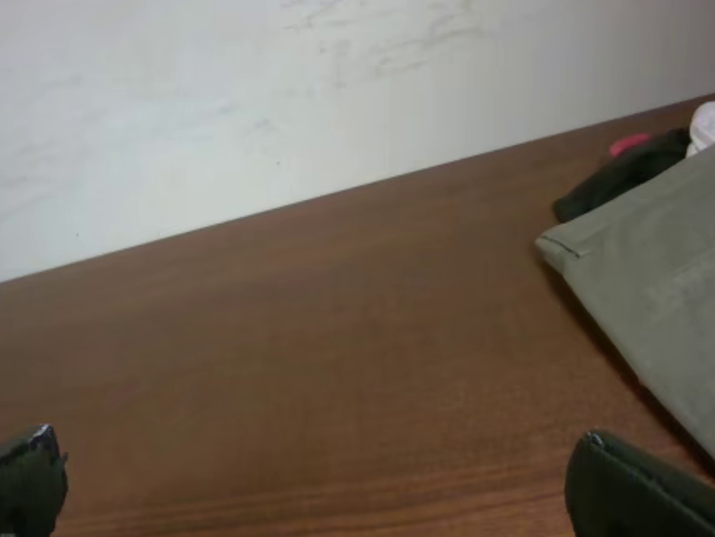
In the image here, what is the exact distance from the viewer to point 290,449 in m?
0.32

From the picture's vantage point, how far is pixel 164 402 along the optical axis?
38.8 centimetres

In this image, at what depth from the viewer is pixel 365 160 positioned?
61.5 centimetres

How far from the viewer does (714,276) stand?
0.33 metres

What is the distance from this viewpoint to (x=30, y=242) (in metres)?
0.64

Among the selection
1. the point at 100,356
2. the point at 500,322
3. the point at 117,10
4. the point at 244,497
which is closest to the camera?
the point at 244,497

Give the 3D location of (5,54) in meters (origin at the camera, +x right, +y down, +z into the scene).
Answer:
(-0.366, -0.223, 0.527)

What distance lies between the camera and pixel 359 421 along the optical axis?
32.9cm

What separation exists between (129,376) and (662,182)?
17.19 inches

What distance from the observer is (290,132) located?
593 mm

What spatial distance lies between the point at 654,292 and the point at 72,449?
1.299 ft

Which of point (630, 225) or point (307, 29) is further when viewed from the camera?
point (307, 29)

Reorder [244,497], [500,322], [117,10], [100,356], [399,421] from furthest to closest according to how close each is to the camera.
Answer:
[117,10], [100,356], [500,322], [399,421], [244,497]

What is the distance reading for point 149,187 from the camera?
0.61 metres

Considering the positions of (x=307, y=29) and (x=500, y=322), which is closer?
(x=500, y=322)

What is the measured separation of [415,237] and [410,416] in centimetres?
21.1

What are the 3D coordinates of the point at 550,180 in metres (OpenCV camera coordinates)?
(0.183, -0.084, 0.529)

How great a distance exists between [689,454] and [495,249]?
0.22 metres

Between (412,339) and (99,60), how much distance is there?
43.5 cm

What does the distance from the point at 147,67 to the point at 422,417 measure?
0.45 meters

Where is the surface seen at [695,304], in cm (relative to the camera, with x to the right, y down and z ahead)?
(19.1, 2.0, 32.1)

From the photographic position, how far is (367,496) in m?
0.28

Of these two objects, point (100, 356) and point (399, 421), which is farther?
point (100, 356)
